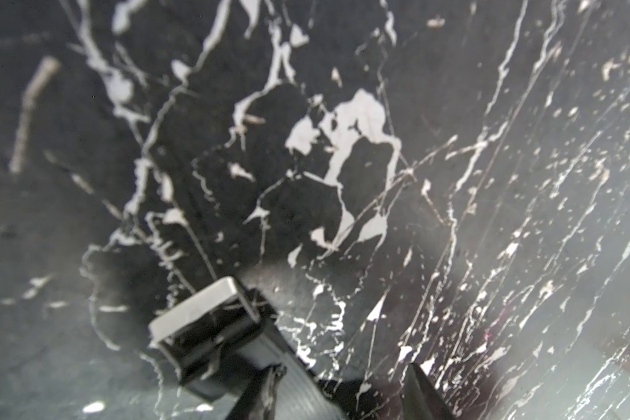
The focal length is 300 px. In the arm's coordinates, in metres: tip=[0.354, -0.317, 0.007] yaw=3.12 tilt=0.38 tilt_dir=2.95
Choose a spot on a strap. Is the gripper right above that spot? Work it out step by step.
Strap: at (301, 417)
Where the gripper would land: (331, 350)
Offset right in the picture ≈ -0.014 m
Offset up in the picture ≈ -0.017 m
Picture right, in the arm's axes = (cos(yaw), sin(yaw)) = (cos(3.12), sin(3.12)) = (-1.000, 0.022)
Picture up, in the arm's axes = (-sin(yaw), cos(yaw)) = (-0.022, -1.000)
Move = offset right × picture right + offset up × picture up = -0.014 × (-1.000, 0.022) + (-0.017) × (-0.022, -1.000) = (0.014, 0.017) m
Target = tip + move = (0.354, -0.317) + (0.014, 0.017) = (0.368, -0.300) m
Length of the move = √(0.014² + 0.017²) = 0.022 m
Lined up (within 0.02 m)? 0.022 ≥ 0.02, so no
